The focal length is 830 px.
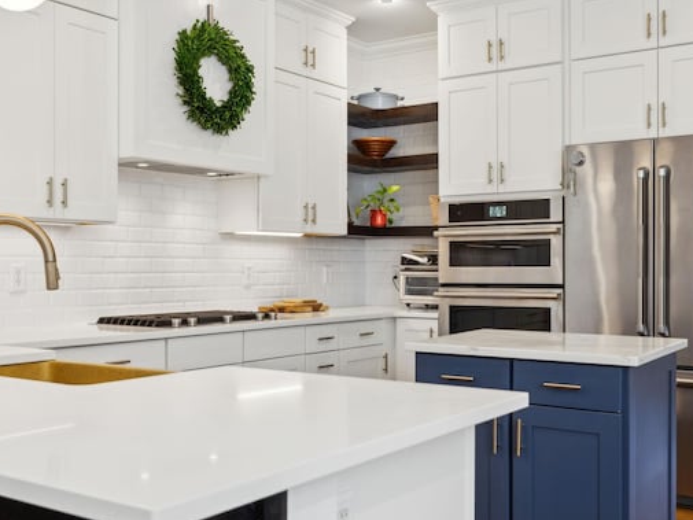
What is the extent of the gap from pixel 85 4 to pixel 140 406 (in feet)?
8.79

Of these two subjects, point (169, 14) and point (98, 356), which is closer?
point (98, 356)

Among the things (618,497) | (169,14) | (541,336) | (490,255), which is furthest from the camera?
(490,255)

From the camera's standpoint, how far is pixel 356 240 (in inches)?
240

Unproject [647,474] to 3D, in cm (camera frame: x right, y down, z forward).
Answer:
(103, 74, 285)

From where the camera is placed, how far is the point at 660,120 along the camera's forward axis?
435 cm

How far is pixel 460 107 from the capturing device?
5.04m

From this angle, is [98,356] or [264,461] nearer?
[264,461]

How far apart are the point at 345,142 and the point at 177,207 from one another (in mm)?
1333

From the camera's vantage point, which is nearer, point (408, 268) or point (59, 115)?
point (59, 115)

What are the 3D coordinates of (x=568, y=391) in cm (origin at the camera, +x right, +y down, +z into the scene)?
(74, 44, 277)

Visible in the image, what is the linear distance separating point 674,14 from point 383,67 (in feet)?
7.45

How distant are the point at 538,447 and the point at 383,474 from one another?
1.57m

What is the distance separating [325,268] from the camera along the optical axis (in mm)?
5753

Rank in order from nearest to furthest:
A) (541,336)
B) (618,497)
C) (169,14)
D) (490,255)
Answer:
(618,497) < (541,336) < (169,14) < (490,255)

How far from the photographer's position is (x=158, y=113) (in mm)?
3944

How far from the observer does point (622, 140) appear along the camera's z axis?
4.45 meters

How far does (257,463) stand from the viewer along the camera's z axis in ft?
3.51

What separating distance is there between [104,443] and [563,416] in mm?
1938

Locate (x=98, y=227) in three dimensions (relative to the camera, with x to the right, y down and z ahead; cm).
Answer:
(-124, -16, 413)

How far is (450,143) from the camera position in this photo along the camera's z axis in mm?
5080

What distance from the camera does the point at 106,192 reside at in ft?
12.2

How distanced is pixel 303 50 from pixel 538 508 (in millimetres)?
3237
